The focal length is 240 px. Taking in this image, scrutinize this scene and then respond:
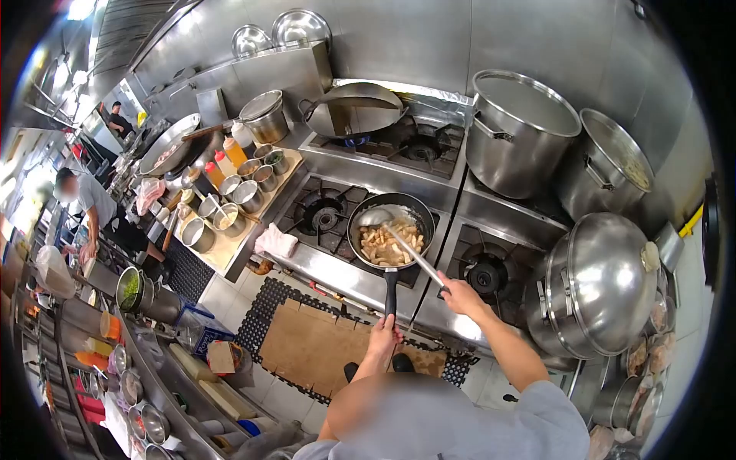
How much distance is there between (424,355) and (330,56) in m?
1.68

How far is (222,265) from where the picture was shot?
805 mm

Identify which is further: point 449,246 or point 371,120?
point 371,120

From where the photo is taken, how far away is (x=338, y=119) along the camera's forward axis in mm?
1184

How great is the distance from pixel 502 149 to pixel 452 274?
0.44 metres

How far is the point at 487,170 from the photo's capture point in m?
0.69

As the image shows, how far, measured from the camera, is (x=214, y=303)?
160.6cm

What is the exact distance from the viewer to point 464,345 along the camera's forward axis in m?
0.76

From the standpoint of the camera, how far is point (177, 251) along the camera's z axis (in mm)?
1973

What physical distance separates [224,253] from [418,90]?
3.365 ft

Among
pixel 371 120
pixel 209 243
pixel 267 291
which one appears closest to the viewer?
pixel 209 243

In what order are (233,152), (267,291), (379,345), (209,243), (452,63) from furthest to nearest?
1. (267,291)
2. (233,152)
3. (209,243)
4. (452,63)
5. (379,345)

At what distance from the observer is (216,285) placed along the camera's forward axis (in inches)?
66.43

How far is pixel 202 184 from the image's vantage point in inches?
34.27

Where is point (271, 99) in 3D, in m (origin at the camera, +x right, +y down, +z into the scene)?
(-0.446, -0.675, 1.013)

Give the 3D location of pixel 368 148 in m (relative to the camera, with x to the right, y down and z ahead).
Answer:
(0.037, -0.323, 0.885)

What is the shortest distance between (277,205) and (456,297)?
81.5cm

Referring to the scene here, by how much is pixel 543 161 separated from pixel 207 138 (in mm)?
1714

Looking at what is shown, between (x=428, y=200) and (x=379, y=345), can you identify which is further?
(x=428, y=200)

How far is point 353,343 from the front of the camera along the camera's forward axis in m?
1.30

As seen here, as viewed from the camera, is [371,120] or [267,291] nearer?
[371,120]

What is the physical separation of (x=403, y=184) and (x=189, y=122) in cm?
151.4

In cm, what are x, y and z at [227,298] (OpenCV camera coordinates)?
(-103.7, 52.4, 161.0)
